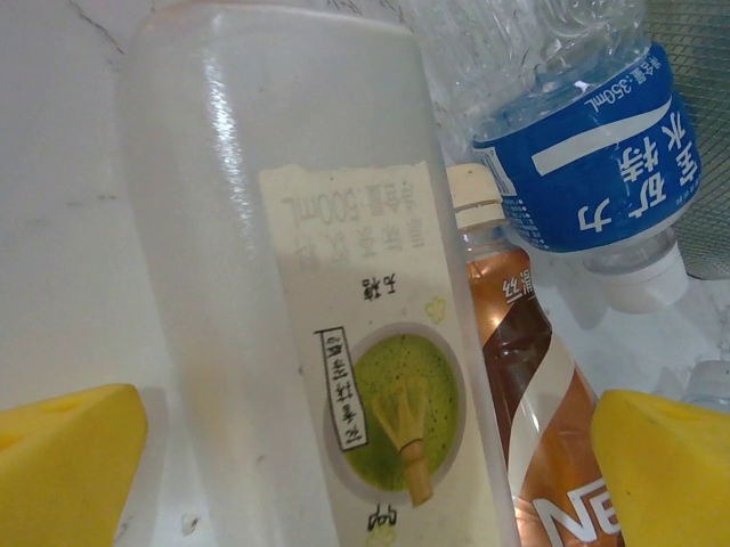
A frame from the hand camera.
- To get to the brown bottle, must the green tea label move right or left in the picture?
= right
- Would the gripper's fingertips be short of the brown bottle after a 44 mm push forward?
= Nope
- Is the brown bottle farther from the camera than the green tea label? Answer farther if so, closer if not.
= farther
